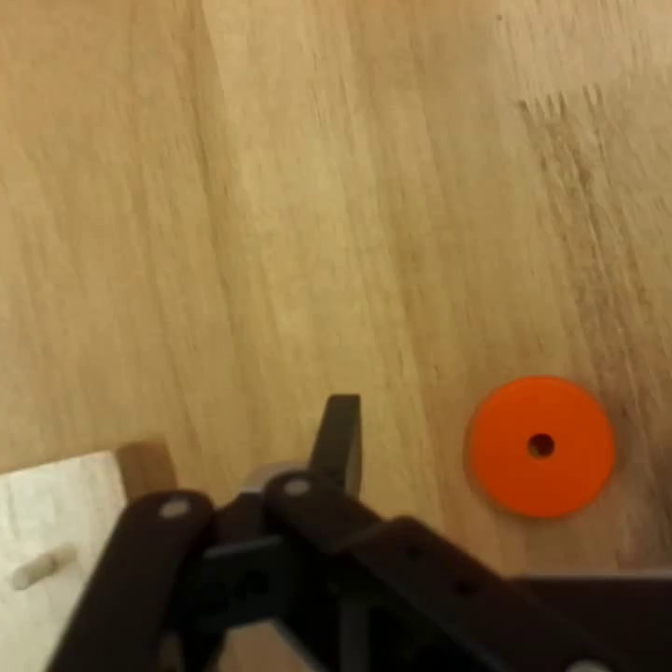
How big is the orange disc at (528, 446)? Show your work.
Real size ~ 3.7 cm
Edge pixels: (469, 446), (613, 446)
Size in pixels = 613 - 469 = 144 px
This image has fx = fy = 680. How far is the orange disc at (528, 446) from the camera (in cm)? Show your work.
Depth = focal length * real size / size in pixels = 680 * 3.7 / 144 = 17.5 cm
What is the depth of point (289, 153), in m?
0.190
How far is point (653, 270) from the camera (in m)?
0.182
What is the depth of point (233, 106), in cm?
19.1
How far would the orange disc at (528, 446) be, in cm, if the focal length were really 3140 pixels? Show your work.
Depth = focal length * real size / size in pixels = 3140 * 3.7 / 144 = 80.7 cm
